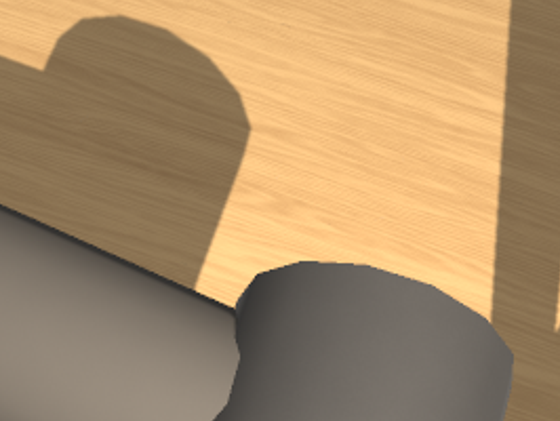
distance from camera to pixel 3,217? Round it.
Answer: 39 cm.
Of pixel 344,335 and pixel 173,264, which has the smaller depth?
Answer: Pixel 344,335.
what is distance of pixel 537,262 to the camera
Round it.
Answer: 95 cm.
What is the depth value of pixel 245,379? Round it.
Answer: 34 cm.
